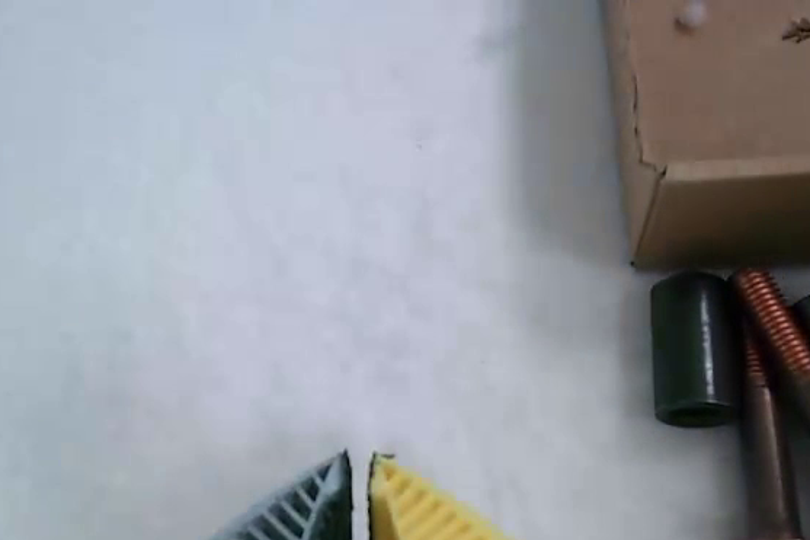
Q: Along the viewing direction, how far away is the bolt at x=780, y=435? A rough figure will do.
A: The depth is 16 centimeters.
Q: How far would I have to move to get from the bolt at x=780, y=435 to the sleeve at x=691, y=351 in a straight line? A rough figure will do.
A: Estimated: 3 centimeters.
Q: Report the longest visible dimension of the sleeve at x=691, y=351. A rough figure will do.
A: Roughly 4 centimeters at its longest.
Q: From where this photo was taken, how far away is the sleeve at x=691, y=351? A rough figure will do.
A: Depth: 17 centimeters.
